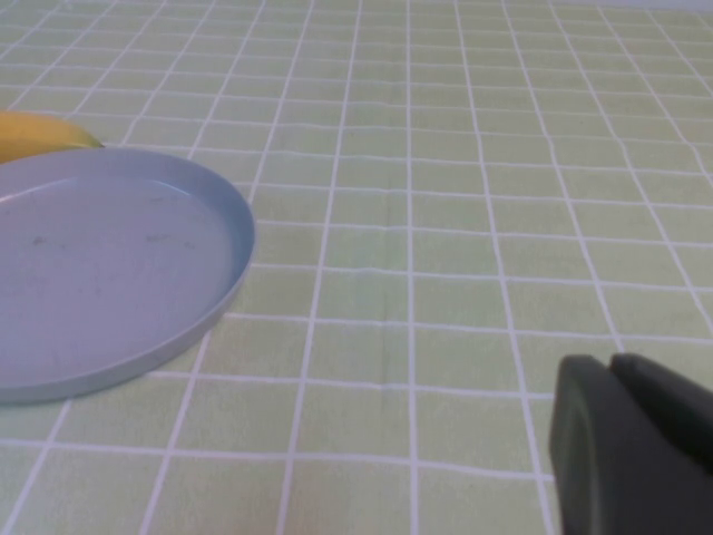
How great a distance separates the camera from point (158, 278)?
360 mm

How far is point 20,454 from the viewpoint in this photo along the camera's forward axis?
282 mm

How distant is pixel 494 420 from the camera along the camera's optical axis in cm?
30.5

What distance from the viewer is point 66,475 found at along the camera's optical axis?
0.902ft

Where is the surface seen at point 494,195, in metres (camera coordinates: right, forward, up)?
(0.094, 0.455, 0.058)

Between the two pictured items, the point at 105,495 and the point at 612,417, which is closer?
the point at 612,417

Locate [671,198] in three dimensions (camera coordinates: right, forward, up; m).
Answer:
(0.213, 0.459, 0.056)

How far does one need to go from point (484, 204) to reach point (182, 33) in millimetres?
389

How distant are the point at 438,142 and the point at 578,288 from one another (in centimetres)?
18.2

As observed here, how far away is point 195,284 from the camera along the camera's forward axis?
0.358m

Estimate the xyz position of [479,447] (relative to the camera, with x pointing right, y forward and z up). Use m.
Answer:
(0.054, 0.294, -0.072)

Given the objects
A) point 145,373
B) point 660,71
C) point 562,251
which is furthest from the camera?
point 660,71

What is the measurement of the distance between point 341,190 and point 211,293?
138mm

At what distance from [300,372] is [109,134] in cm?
28.0

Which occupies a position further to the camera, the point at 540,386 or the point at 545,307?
the point at 545,307

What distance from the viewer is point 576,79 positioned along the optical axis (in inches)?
24.22

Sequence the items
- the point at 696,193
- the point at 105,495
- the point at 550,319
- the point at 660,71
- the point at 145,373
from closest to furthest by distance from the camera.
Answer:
the point at 105,495 < the point at 145,373 < the point at 550,319 < the point at 696,193 < the point at 660,71

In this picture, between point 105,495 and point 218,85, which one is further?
point 218,85

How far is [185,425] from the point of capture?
0.973ft

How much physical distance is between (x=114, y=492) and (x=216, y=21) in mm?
558

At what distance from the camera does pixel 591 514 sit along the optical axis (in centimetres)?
7.1

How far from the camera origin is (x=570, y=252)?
407 mm

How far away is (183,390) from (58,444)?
55mm
